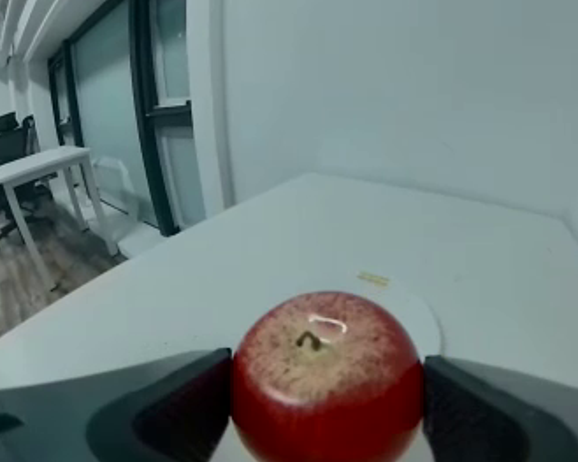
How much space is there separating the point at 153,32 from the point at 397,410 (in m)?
1.867

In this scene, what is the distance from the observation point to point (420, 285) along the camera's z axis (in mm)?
260

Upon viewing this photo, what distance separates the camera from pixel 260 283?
286 mm

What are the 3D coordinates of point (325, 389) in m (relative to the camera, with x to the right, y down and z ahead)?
(0.009, 0.043, 0.065)

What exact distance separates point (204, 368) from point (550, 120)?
0.589 m

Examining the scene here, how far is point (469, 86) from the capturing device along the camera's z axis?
0.382 metres

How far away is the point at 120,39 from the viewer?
1450 mm

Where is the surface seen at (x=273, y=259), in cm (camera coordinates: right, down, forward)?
(-2.0, 3.5, 32.5)

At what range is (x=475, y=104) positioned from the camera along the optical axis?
38.9 centimetres

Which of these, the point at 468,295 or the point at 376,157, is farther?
the point at 376,157

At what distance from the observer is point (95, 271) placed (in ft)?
5.408

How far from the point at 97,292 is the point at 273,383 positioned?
304 mm

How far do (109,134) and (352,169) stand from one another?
2296 millimetres

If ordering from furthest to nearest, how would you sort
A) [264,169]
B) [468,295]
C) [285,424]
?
[264,169]
[468,295]
[285,424]

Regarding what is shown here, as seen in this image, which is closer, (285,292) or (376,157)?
(285,292)

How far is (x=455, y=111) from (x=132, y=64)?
171.5 centimetres

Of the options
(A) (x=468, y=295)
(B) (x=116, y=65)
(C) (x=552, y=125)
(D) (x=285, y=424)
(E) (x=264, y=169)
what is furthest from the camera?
(B) (x=116, y=65)

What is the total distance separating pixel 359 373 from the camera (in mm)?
67

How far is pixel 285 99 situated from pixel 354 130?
20.5cm

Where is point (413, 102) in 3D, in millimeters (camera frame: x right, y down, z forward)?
(244, -259, 459)

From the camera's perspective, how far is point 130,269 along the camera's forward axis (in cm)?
31.8

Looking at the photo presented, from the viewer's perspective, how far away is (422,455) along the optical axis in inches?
4.79

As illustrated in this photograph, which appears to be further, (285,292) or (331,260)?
(331,260)
